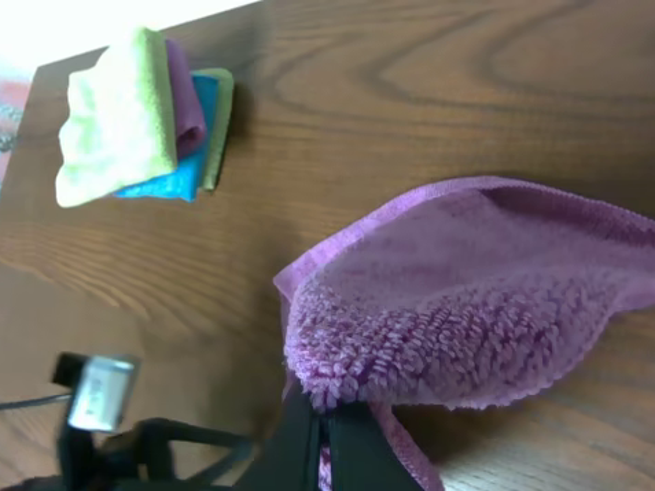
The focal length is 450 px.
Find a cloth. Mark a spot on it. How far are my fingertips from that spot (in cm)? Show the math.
Where the fingertips would meet: pixel (314, 408), depth ≈ 9.5 cm
Cloth: pixel (117, 130), depth ≈ 40.1 cm
Ahead = object depth − fingertip depth = 40.1 − 9.5 = 30.6 cm
Right of the fingertips ≈ -17.9 cm
Down from the fingertips ≈ -13.8 cm
Straight-line distance = √(ahead² + right² + down²) = √(30.6² + (-17.9)² + (-13.8)²) = 38.0 cm
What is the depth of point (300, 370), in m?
0.08
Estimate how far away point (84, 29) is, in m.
0.66
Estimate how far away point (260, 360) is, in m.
0.37
